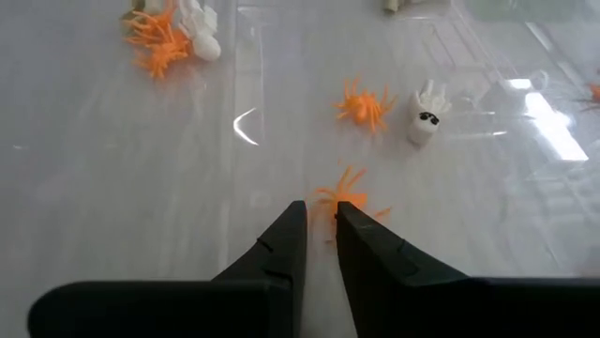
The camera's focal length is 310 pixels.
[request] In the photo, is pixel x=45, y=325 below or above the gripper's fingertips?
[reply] Below.
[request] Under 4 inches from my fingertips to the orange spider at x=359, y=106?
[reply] Yes.
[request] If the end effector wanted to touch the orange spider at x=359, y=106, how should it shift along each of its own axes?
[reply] Right by 0.7 inches, up by 1.3 inches, forward by 2.0 inches.
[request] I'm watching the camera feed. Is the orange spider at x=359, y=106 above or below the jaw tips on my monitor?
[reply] Above.
